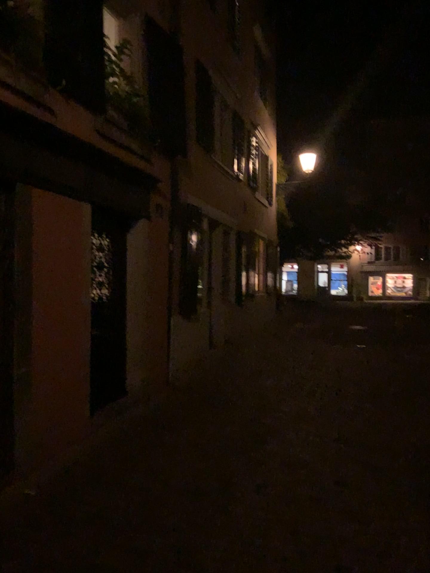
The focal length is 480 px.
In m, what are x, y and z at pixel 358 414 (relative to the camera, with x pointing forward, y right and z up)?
(4.78, 1.44, -1.34)

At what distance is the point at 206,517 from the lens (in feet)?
9.64

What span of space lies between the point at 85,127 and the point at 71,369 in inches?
83.1

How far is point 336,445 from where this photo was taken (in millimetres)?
3977

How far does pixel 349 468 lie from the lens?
11.6 feet

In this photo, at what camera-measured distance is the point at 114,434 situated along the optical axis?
4203 mm

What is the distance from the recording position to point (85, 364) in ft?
14.1

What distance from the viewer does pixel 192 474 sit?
137 inches

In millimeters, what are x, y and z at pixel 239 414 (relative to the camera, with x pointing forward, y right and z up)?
(4828, 258, -1352)

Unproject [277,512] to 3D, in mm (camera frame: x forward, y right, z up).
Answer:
(2959, 394, -1438)

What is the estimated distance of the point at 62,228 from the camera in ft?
13.0

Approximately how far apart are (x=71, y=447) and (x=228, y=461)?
130cm

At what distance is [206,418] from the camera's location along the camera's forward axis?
4.68 metres

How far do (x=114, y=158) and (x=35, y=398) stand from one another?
2370mm

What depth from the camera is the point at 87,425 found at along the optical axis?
14.3 feet

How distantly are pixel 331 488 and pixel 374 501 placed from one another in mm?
293

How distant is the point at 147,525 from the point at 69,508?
0.54m
